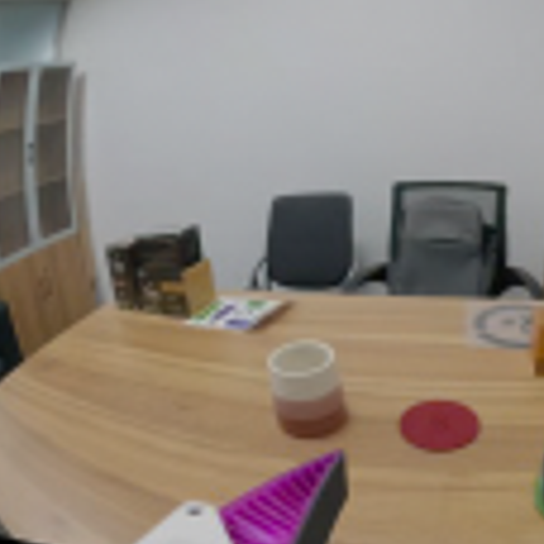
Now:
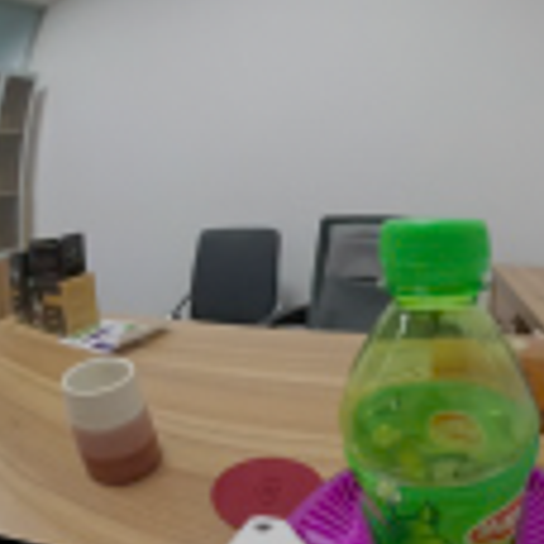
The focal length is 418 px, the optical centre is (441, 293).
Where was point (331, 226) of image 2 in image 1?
[403, 191]
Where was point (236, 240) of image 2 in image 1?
[308, 206]
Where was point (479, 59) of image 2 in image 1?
[529, 30]
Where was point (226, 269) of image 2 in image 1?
[302, 233]
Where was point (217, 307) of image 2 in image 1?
[294, 269]
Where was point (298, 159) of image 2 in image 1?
[362, 127]
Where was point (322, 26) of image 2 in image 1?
[375, 0]
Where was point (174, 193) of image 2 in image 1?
[239, 162]
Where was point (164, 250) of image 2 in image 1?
[233, 216]
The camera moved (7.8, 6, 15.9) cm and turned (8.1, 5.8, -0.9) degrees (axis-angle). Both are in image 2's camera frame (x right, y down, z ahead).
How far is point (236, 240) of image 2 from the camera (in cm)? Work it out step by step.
In image 1: (308, 206)
Lens distortion: too large to triangulate
Depth: about 142.7 cm
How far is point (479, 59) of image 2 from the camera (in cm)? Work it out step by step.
In image 1: (529, 30)
Lens distortion: too large to triangulate
Depth: about 152.8 cm
